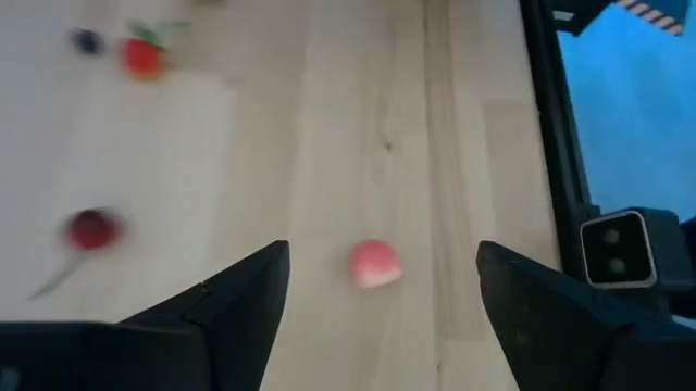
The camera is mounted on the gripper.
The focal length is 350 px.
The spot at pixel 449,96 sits 27.6 cm from the camera.
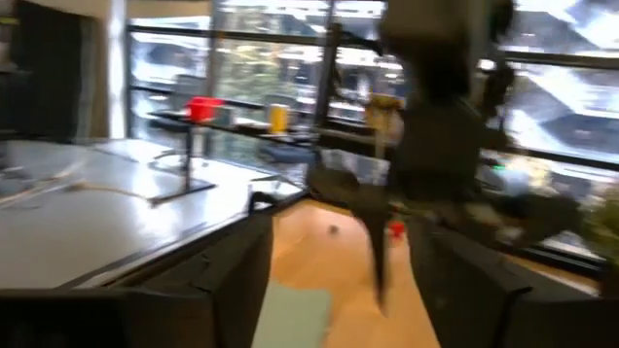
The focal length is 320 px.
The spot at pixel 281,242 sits 59.3 cm from the camera.
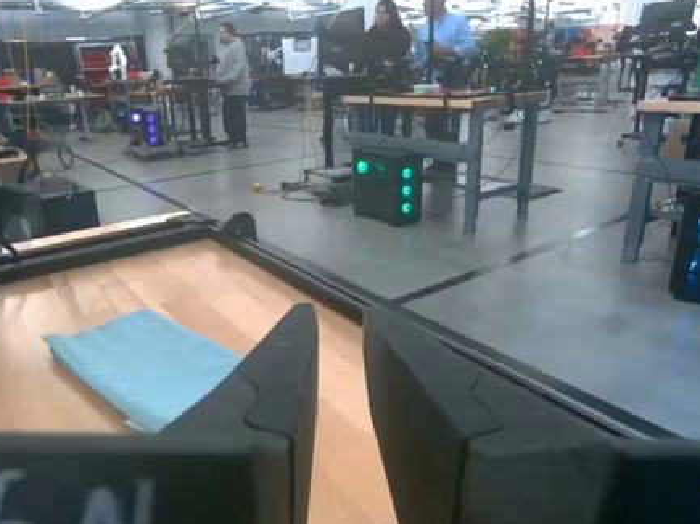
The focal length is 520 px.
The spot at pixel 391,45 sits 342.3 cm from the camera.
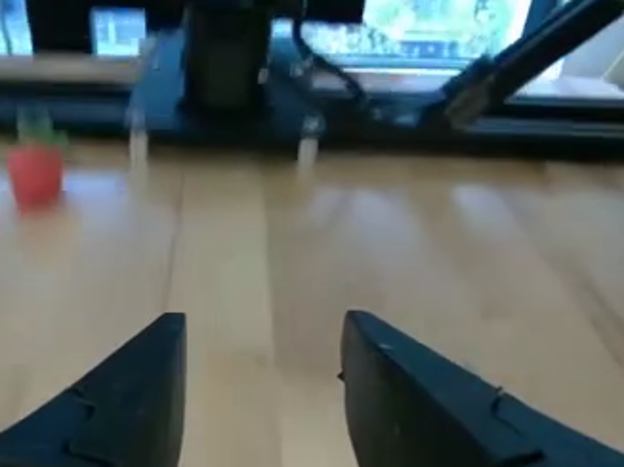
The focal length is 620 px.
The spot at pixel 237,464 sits 20.4 cm from the camera.
